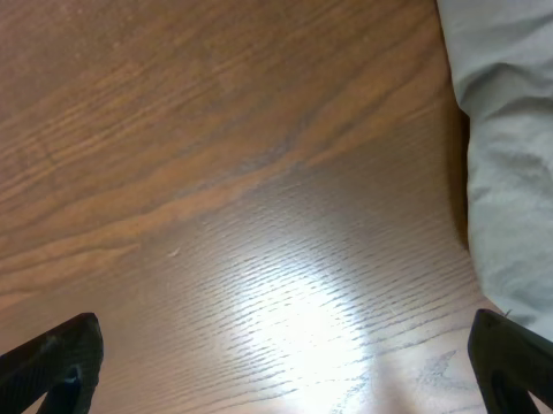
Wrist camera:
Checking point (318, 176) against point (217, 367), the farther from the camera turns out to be point (217, 367).
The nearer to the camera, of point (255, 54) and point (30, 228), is point (255, 54).
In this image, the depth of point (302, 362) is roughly 30.3 cm.
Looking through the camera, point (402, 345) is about 28.9 cm away.
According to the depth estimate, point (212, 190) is 27.5 cm from the camera.
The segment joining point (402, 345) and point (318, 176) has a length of 14.9 cm.
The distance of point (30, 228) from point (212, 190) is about 15.4 cm.
